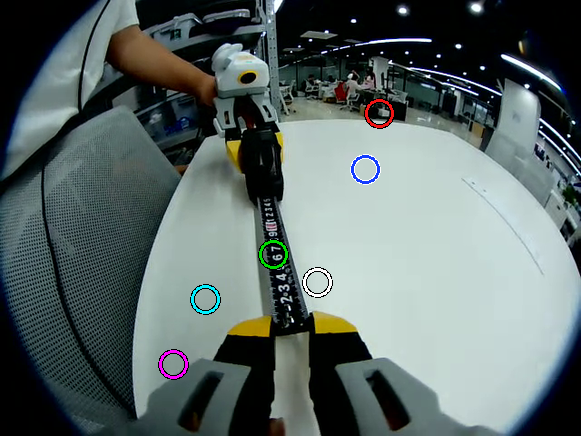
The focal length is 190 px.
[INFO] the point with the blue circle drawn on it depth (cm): 30.6
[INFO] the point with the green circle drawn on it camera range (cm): 15.5
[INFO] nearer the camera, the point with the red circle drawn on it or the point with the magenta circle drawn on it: point with the magenta circle drawn on it
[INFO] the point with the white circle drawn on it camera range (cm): 16.0
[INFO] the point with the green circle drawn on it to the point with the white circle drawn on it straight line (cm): 4.5
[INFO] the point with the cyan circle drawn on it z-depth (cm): 14.8
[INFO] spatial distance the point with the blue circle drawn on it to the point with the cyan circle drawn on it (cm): 30.2
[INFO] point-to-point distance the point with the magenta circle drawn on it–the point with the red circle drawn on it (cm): 499.0
